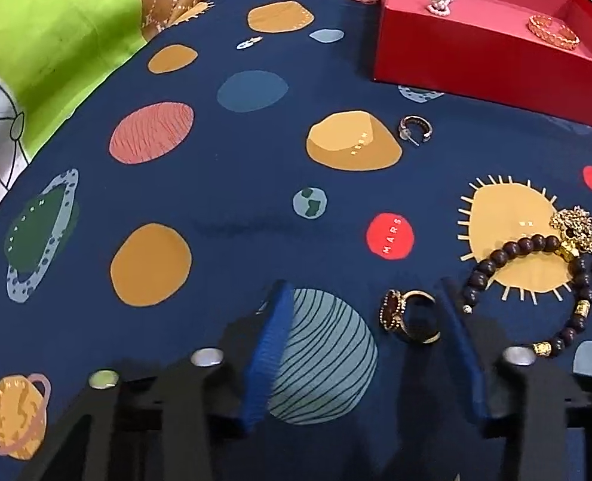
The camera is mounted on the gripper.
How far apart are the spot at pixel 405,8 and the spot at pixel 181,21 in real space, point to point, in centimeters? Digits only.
19.9
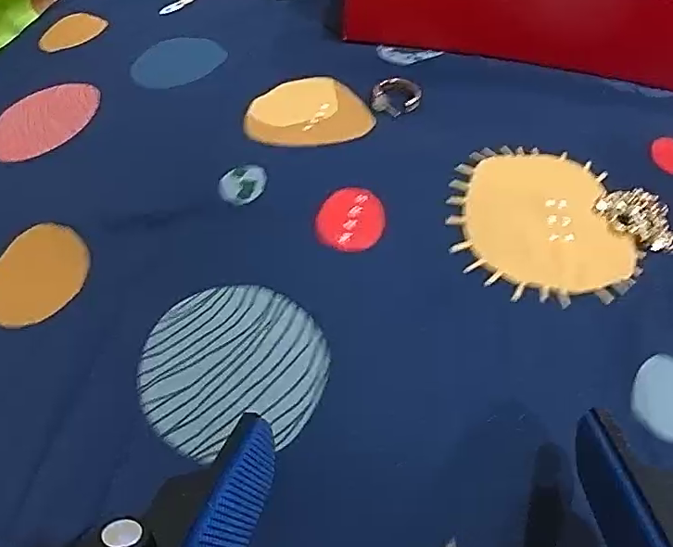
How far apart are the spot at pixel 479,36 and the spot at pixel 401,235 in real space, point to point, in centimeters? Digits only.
11.5
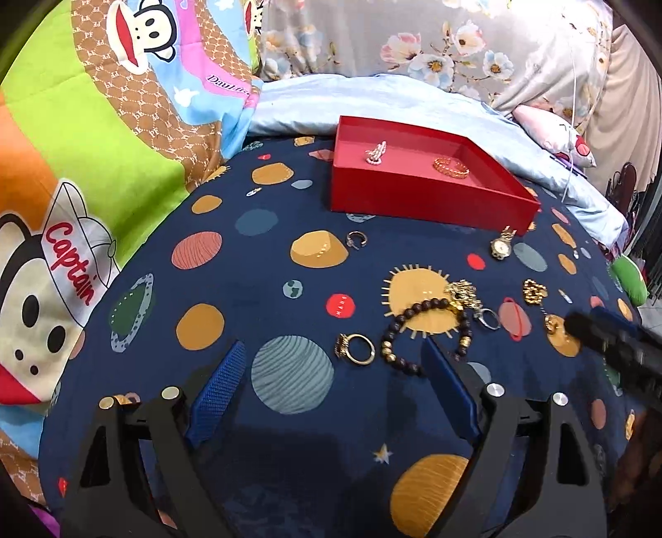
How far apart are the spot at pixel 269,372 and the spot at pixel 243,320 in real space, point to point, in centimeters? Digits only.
4.1
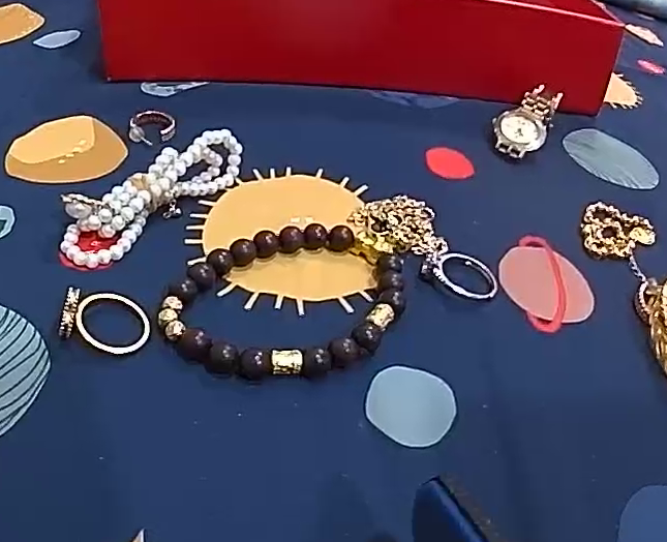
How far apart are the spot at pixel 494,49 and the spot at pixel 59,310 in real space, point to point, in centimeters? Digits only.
21.4
